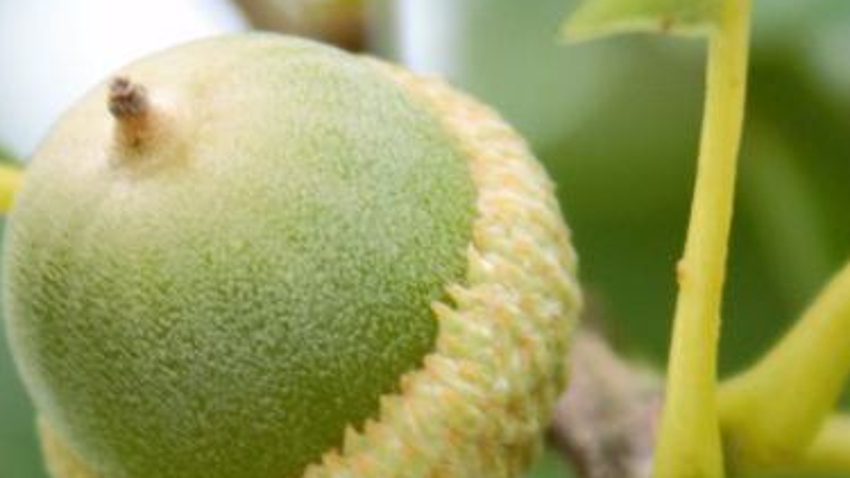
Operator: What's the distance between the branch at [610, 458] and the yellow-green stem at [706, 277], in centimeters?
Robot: About 1.3 cm, straight-line.
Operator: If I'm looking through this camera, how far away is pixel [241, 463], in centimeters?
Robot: It's 12.5 cm away.
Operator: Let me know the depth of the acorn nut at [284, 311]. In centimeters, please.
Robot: Somewhere near 12.2 cm.
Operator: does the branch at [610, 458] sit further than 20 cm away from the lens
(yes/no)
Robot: no
